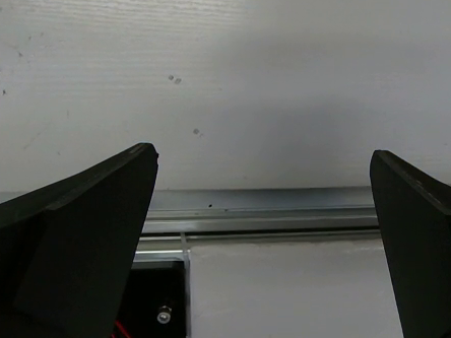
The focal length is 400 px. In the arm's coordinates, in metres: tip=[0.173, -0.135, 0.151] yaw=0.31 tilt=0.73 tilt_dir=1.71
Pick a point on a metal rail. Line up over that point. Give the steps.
Metal rail: pixel (277, 203)
Going straight down, the gripper lands at: (241, 100)
Offset right in the image ~ 0.027 m
Offset up in the image ~ -0.082 m
Image right, in the arm's axes = (cos(yaw), sin(yaw)) = (cos(0.31), sin(0.31)) = (0.952, 0.305)
Image up, in the arm's axes = (-sin(yaw), cos(yaw)) = (-0.305, 0.952)
Move = offset right * image right + offset up * image up = 0.027 * (0.952, 0.305) + (-0.082) * (-0.305, 0.952) = (0.051, -0.070) m
Goal = tip + move = (0.173, -0.135) + (0.051, -0.070) = (0.224, -0.205) m
Length of the move = sqrt(0.051**2 + (-0.070)**2) = 0.087 m
Lined up already (within 0.02 m)? 0.087 >= 0.02, so no
